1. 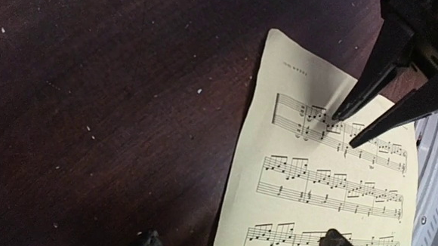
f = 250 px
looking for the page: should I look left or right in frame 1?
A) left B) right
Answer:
B
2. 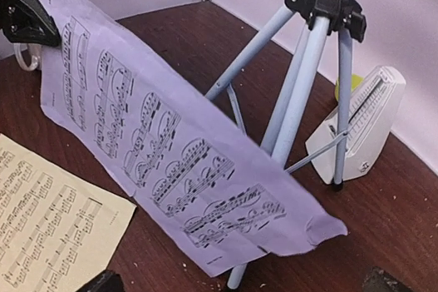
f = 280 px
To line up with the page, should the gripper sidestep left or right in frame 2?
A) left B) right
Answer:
A
